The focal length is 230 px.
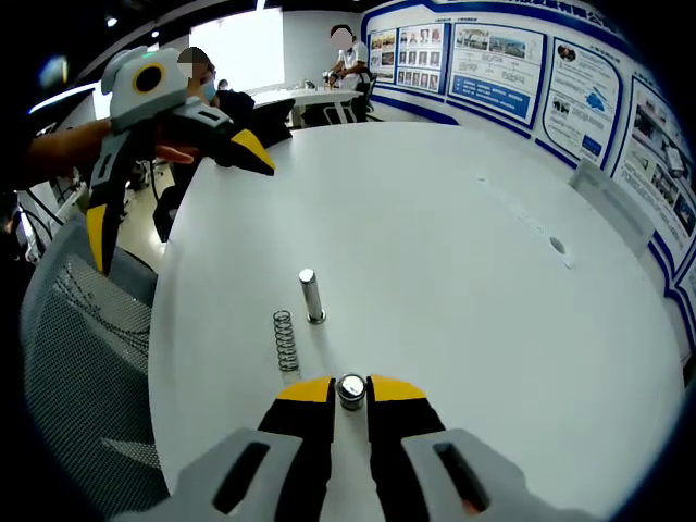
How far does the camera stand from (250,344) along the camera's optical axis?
17.9cm

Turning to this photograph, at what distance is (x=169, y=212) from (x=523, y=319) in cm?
108.5

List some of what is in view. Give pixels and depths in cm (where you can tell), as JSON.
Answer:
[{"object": "upright pin", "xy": [311, 296], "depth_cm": 16.6}, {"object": "mesh office chair", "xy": [76, 326]}]

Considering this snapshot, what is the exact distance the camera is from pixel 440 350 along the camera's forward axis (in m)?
0.18

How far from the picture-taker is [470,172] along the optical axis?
1.398ft

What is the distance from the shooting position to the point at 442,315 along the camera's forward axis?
0.20m

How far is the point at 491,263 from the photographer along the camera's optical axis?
0.805 ft

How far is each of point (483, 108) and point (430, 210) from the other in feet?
7.84

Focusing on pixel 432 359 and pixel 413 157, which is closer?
pixel 432 359

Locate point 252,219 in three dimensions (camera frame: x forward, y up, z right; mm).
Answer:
(297, 71, -140)

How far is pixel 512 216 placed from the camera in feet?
1.05

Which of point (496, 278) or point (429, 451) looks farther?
point (496, 278)

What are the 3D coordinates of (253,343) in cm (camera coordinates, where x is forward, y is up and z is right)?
(18.0, -6.4, -8.5)

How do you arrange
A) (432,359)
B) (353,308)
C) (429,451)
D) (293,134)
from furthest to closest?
(293,134)
(353,308)
(432,359)
(429,451)

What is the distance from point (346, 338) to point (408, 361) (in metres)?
0.06

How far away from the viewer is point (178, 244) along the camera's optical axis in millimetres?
267

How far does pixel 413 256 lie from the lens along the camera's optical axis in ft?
0.82

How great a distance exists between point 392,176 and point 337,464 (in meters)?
0.41
